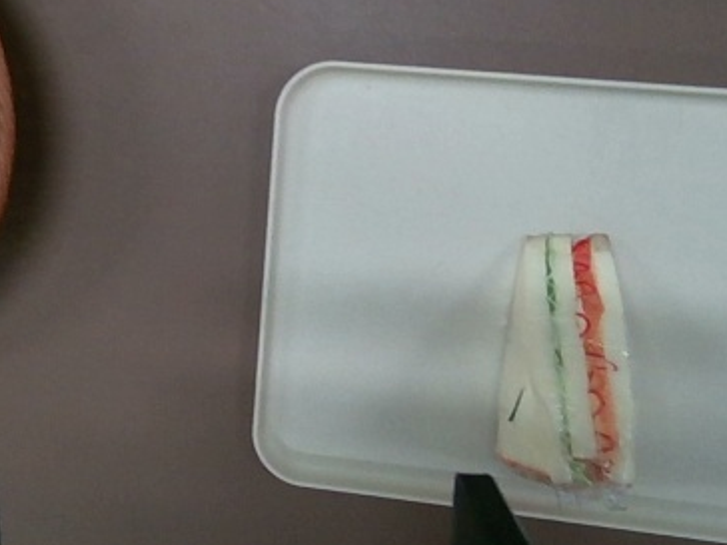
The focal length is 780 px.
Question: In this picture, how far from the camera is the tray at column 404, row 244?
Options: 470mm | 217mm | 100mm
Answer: 470mm

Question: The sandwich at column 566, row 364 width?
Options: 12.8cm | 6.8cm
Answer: 6.8cm

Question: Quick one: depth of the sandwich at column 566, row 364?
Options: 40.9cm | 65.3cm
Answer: 40.9cm

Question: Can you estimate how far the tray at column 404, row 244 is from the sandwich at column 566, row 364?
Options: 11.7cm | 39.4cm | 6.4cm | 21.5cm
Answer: 11.7cm

